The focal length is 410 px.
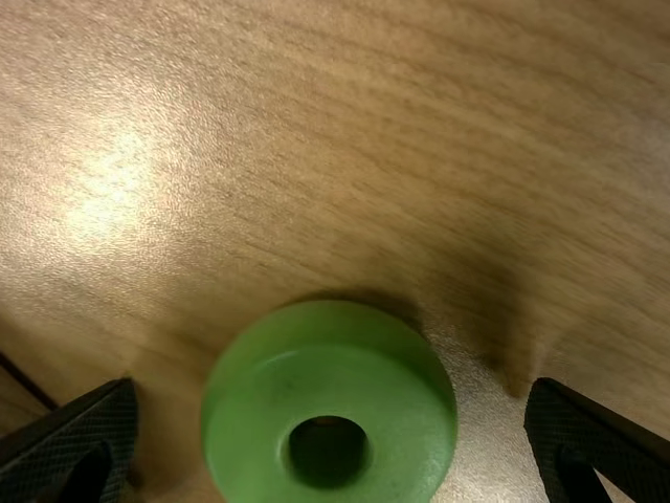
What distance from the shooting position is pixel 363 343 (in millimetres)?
74

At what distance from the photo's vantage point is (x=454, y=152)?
0.081 m

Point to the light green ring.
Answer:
[330,388]

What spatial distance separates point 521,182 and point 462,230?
0.050ft

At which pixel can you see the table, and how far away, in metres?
(314, 210), 0.084 metres

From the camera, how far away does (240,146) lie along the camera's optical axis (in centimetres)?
8.0

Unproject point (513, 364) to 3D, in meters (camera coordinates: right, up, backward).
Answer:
(0.044, -0.026, -0.096)

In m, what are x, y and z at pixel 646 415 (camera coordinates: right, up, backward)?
(0.080, -0.041, -0.101)

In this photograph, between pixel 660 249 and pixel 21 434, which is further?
pixel 660 249

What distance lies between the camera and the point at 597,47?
7.6 centimetres

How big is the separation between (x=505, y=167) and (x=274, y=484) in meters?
0.078

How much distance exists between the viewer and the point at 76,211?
83mm

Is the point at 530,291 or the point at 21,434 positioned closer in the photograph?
the point at 21,434

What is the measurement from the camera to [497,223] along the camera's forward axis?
0.281 feet

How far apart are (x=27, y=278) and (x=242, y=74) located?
6.4cm

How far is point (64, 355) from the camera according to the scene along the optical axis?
9.3 centimetres

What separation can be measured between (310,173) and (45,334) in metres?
0.070

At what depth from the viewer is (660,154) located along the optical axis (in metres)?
0.082
